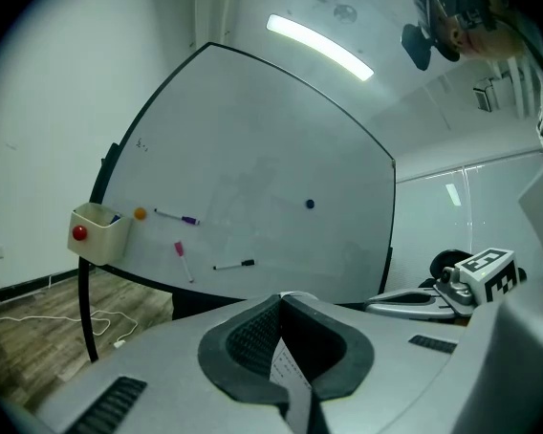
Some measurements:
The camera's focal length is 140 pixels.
Prompt: does pixel column 397, row 220 exceed 760 mm in distance from the camera
Answer yes or no.
Response: yes

Prompt: Estimate the distance between the camera and pixel column 218, row 235. [millimetres] Just the number.
Response: 373

Prompt: checking depth order, pixel column 231, row 128 or pixel column 153, row 251 nearer the camera?
Response: pixel column 153, row 251

Prompt: Could you check which is nearer to the camera, pixel column 204, row 231 or pixel column 330, row 127?
Response: pixel column 204, row 231

Prompt: Please report the distance between the lens and pixel column 378, row 289. [millimetres] Just the number.
Response: 626

